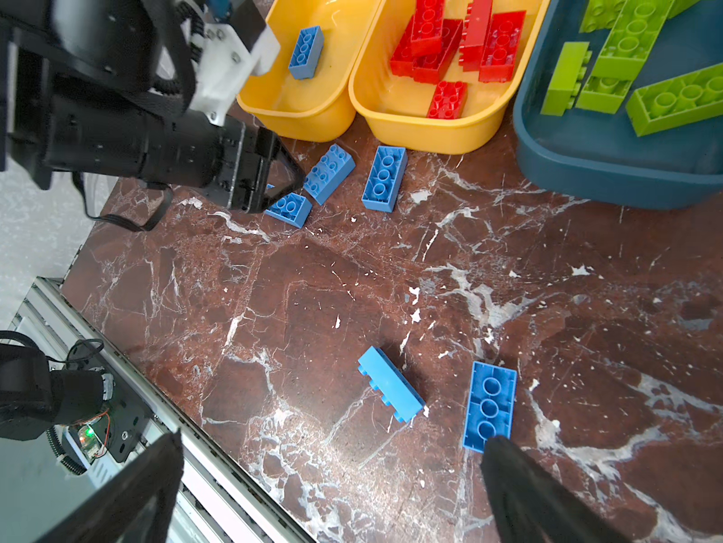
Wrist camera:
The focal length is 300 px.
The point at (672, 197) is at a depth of 249 mm.
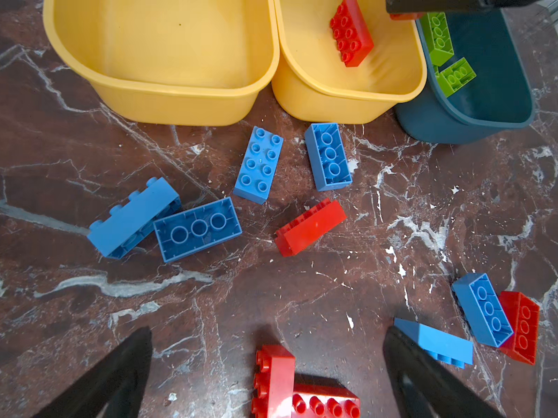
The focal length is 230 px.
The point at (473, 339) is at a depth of 280 mm.
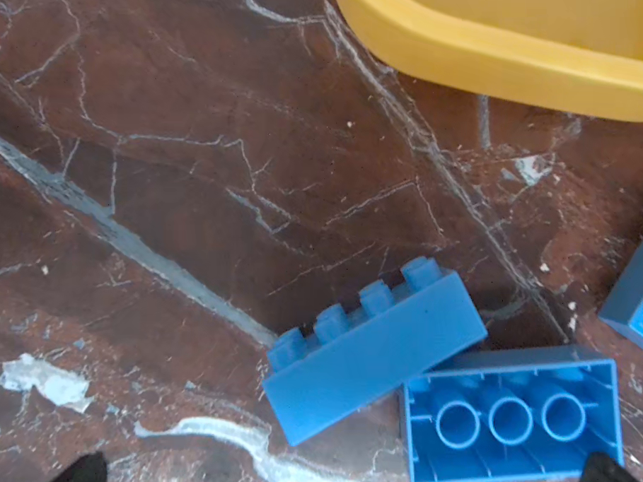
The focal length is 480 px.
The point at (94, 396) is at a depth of 173 mm.
